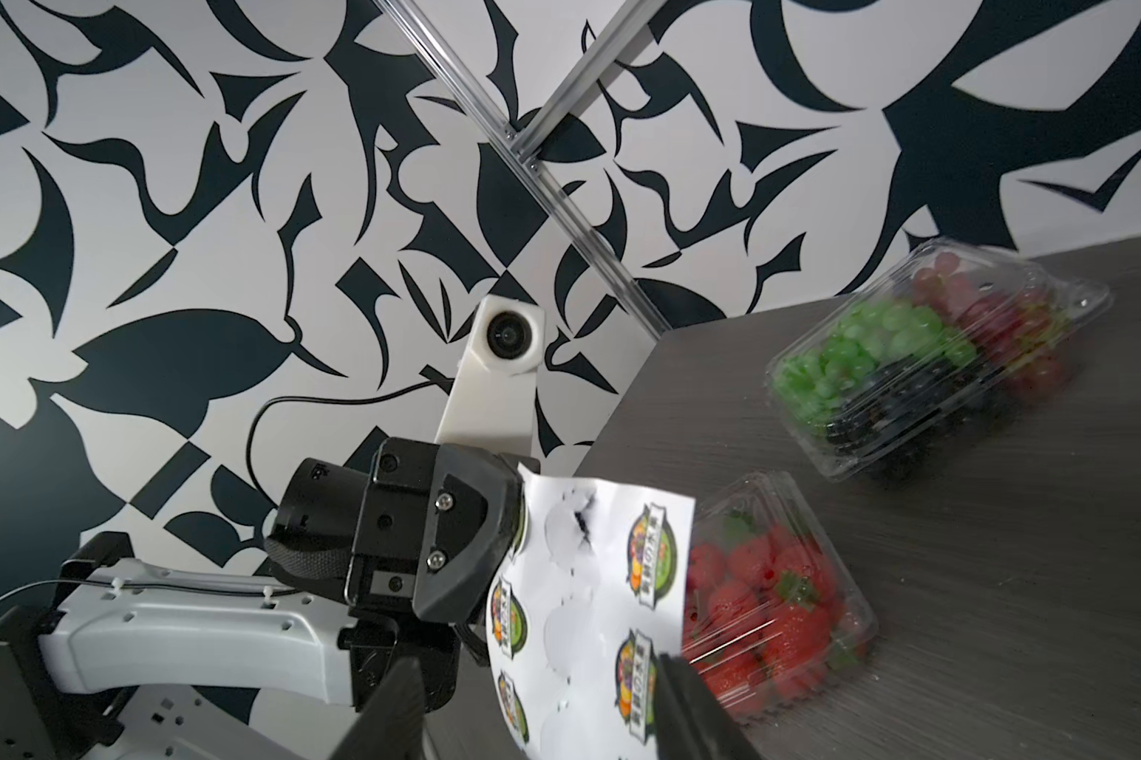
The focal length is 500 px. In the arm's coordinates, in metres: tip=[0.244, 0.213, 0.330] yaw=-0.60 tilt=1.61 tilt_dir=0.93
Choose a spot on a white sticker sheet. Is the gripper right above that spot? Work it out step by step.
White sticker sheet: at (579, 638)
Going straight down, the gripper lands at: (608, 724)
Gap right in the picture ~ -0.002 m
Gap up in the picture ~ 0.017 m
Picture right, in the arm's axes = (cos(yaw), sin(yaw)) = (cos(-0.60), sin(-0.60)) = (0.825, -0.565)
Picture up, in the arm's axes = (-sin(yaw), cos(yaw)) = (0.565, 0.825)
Move = gap right * picture right + gap up * picture up = -0.002 * (0.825, -0.565) + 0.017 * (0.565, 0.825) = (0.008, 0.015) m
Goal = tip + move = (0.244, 0.213) + (0.008, 0.015) = (0.252, 0.228) m
Distance to move = sqrt(0.008**2 + 0.015**2) = 0.017 m
Lined up (within 0.02 m)? 0.017 < 0.02, so yes
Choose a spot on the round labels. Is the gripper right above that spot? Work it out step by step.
Round labels: at (647, 546)
Going straight down, the gripper lands at: (608, 724)
Gap right in the picture ~ 0.027 m
Gap up in the picture ~ 0.014 m
Picture right, in the arm's axes = (cos(yaw), sin(yaw)) = (cos(-0.60), sin(-0.60)) = (0.825, -0.565)
Picture up, in the arm's axes = (-sin(yaw), cos(yaw)) = (0.565, 0.825)
Move = gap right * picture right + gap up * picture up = 0.027 * (0.825, -0.565) + 0.014 * (0.565, 0.825) = (0.030, -0.004) m
Goal = tip + move = (0.244, 0.213) + (0.030, -0.004) = (0.274, 0.209) m
Distance to move = sqrt(0.030**2 + (-0.004)**2) = 0.030 m
Lined up (within 0.02 m)? 0.030 >= 0.02, so no
